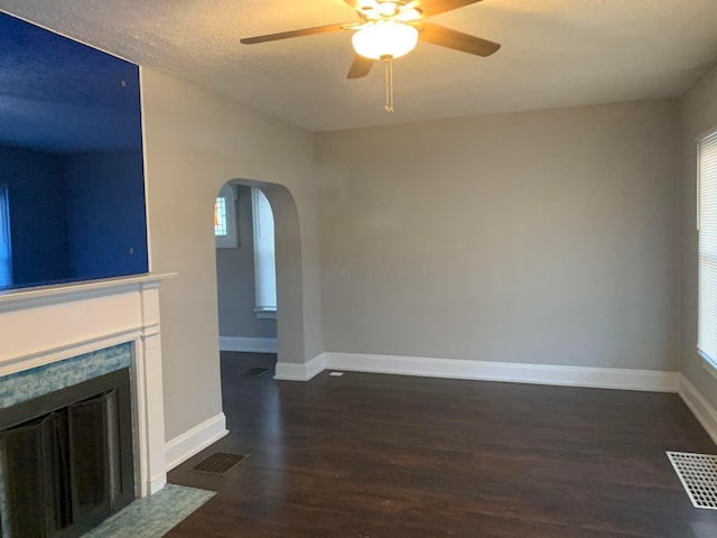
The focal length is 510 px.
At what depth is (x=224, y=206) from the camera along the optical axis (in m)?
6.46

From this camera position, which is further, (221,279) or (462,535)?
(221,279)

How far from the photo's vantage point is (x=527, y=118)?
4691 mm

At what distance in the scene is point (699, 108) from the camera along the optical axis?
3.77 m

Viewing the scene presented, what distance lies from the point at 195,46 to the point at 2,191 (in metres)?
1.23

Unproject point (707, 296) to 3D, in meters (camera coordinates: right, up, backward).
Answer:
(2.52, -0.20, -3.69)

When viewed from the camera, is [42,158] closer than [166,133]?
Yes

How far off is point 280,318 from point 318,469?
2209 mm

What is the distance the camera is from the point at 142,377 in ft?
9.63

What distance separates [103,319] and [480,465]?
2382 mm

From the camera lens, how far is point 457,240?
5.00 meters

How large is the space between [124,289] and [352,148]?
10.1ft

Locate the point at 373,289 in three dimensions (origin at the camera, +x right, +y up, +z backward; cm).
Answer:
(16, -22, -532)

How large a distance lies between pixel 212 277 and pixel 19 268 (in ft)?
4.61

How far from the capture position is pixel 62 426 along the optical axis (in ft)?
8.09

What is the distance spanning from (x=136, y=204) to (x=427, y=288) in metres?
2.97

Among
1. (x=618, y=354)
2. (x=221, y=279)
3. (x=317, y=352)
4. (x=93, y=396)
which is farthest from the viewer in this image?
(x=221, y=279)

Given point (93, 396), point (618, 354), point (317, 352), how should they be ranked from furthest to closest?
point (317, 352), point (618, 354), point (93, 396)

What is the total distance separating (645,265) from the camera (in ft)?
14.7

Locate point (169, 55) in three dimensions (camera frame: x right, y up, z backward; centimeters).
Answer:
(-108, 122, -293)

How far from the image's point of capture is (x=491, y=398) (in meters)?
4.46

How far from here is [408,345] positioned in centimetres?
525

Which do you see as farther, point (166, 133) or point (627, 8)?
point (166, 133)
